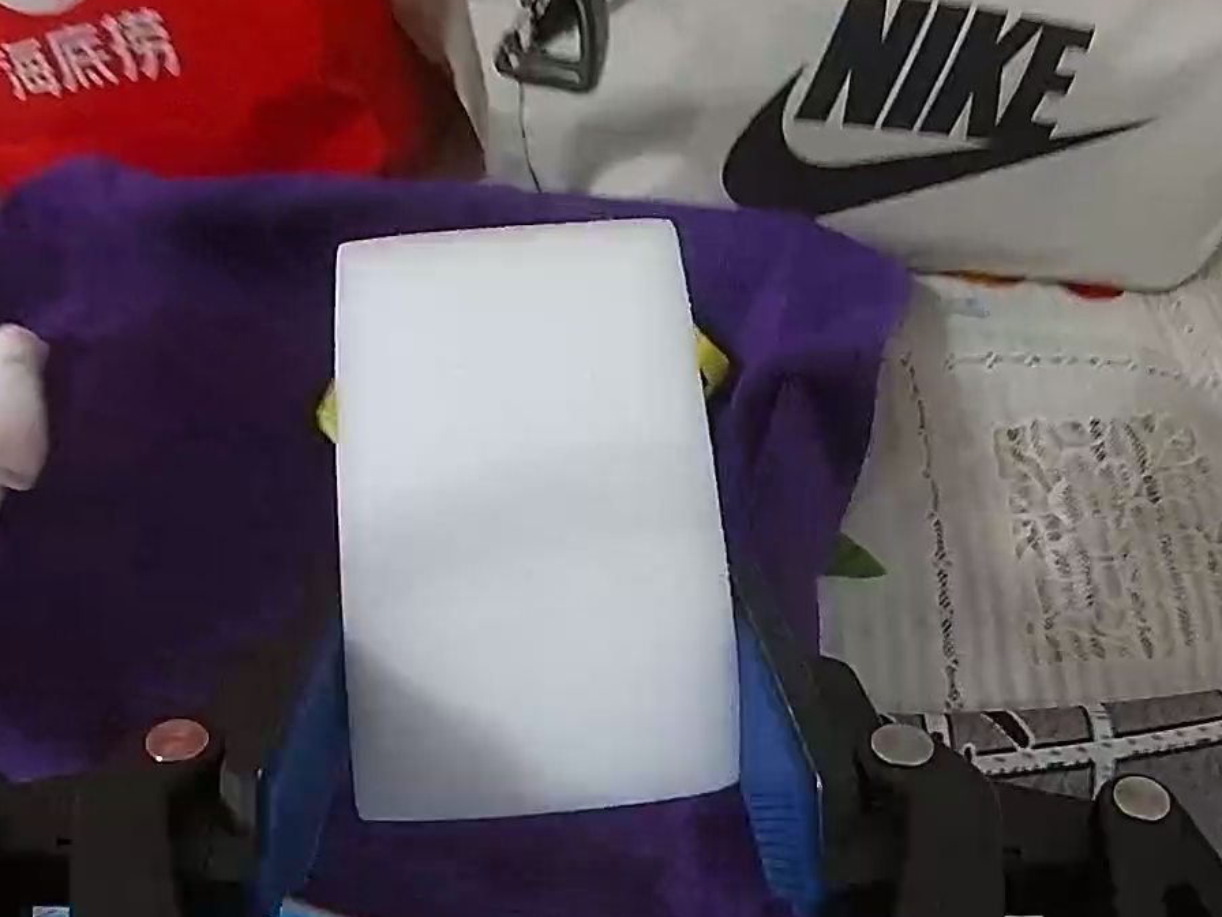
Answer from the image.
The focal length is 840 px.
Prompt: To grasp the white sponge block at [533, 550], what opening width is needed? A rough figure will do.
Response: Approx. 0.05 m

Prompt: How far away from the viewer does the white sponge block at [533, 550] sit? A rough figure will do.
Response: Approx. 0.10 m

